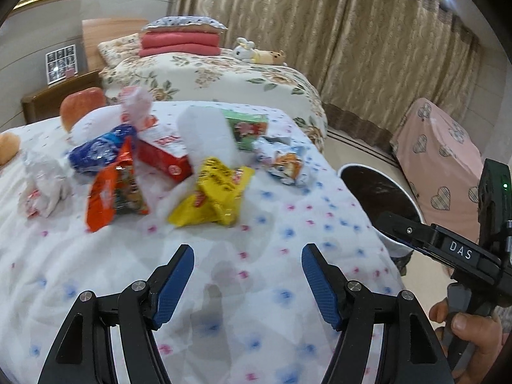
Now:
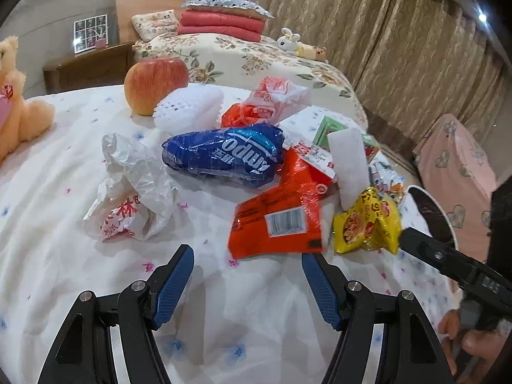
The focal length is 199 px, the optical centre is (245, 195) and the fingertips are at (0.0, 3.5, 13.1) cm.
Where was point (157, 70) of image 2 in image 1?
[76, 100]
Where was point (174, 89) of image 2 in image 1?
[86, 114]
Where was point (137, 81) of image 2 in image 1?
[65, 110]
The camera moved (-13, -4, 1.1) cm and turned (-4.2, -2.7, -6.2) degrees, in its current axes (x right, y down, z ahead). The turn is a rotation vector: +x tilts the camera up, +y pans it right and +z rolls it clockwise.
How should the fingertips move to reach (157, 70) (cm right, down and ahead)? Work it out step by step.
In image 1: (76, 100)
Lens distortion: too large to triangulate
Depth: about 18.3 cm
Right of the camera: about -10.4 cm
Down from the camera: about -14.8 cm
Offset = (right, down, depth) - fingertips = (-10.4, -14.8, 18.3) - (0.0, 3.5, 13.1) = (-10.4, -18.3, 5.2) cm
Would the fingertips close on that exact spot? no
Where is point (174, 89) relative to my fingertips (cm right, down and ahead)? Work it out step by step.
In image 1: (86, 114)
Lens distortion: too large to triangulate
Depth: about 20.9 cm
Right of the camera: about -8.8 cm
Down from the camera: about -13.1 cm
Offset = (right, down, depth) - fingertips = (-8.8, -13.1, 20.9) - (0.0, 3.5, 13.1) = (-8.8, -16.6, 7.8) cm
Would the fingertips close on that exact spot? no
